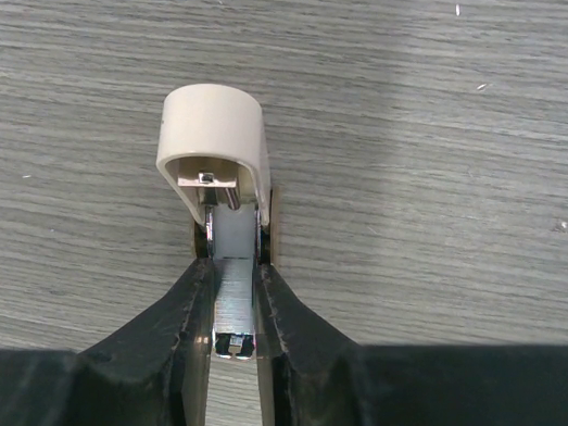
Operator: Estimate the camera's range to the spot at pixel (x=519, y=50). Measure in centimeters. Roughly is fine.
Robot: Around 15 centimeters
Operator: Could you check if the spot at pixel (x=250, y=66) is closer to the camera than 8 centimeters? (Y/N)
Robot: N
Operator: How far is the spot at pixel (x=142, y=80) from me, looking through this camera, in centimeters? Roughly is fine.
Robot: Around 16 centimeters
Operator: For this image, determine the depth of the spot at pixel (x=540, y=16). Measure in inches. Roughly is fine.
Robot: Around 6 inches
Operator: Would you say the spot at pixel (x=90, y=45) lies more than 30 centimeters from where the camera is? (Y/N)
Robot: N
